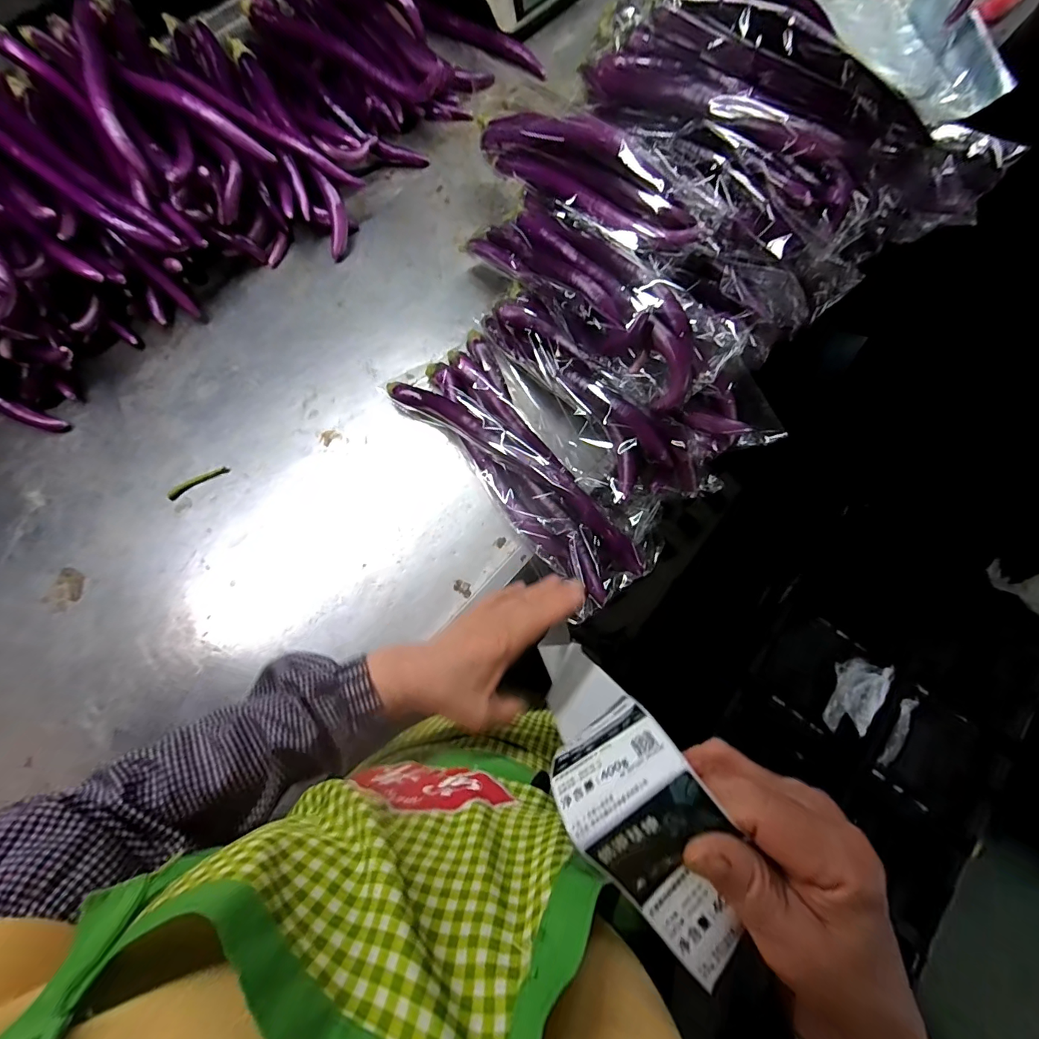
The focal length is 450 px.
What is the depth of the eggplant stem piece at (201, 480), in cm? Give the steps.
Edges: (167, 498), (227, 466)
Real size ~ 8.8 cm
Apparent size = sqrt((227 - 167)**2 + (498 - 466)**2) = 68 px
Distance = focal length * real size / apparent size = 450 * 8.8 / 68 = 58.2 cm
